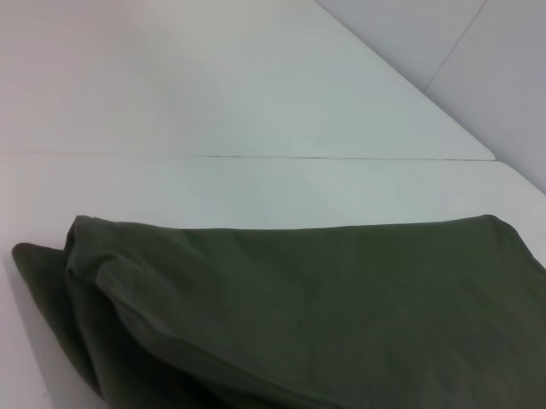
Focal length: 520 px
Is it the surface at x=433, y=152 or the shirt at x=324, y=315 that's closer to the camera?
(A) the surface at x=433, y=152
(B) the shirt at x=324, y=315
(B) the shirt at x=324, y=315
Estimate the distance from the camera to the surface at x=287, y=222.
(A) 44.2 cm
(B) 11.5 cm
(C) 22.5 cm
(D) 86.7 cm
(A) 44.2 cm
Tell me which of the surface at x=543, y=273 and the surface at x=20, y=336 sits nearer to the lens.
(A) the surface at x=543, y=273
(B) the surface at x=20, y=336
(B) the surface at x=20, y=336
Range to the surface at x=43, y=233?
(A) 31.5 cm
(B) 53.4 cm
(A) 31.5 cm
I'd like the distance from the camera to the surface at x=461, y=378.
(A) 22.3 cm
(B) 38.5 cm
(B) 38.5 cm
